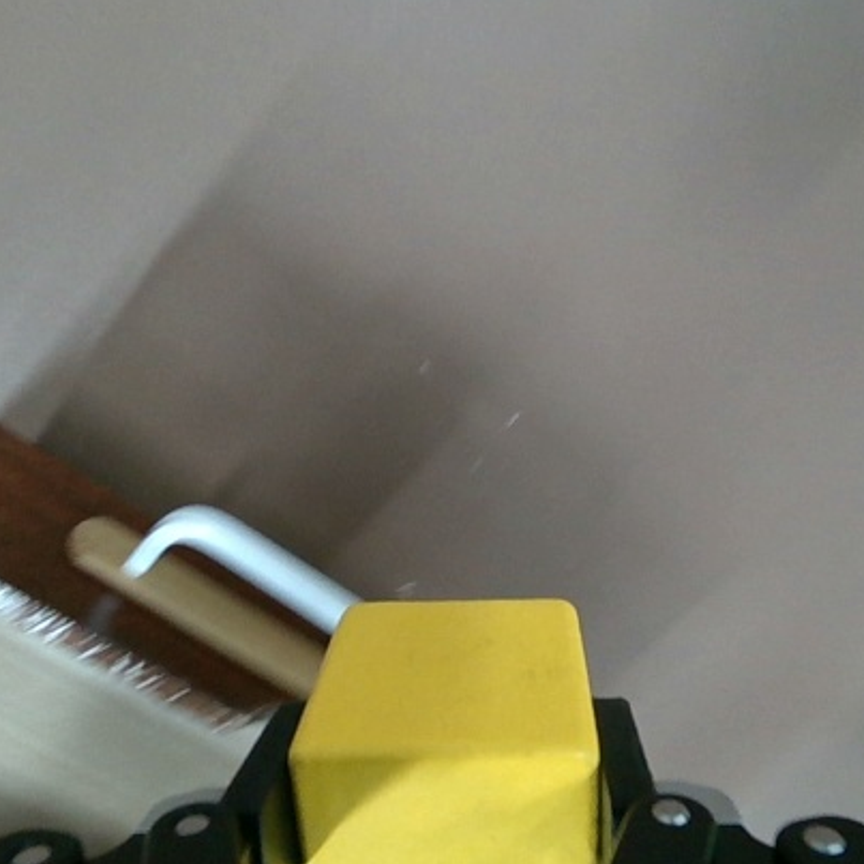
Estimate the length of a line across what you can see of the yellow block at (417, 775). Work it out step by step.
Real size ≈ 4.8 cm
Opposite edges: (292, 775), (597, 775)
Size in pixels = 597 − 292 = 305 px
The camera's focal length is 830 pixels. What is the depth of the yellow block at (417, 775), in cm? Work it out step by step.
Depth = focal length × real size ÷ size in pixels = 830 × 4.8 ÷ 305 = 13.1 cm
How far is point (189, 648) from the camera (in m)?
0.289
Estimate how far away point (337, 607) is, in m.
0.312
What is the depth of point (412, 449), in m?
0.445
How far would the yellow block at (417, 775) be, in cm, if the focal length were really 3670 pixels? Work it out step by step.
Depth = focal length × real size ÷ size in pixels = 3670 × 4.8 ÷ 305 = 57.8 cm
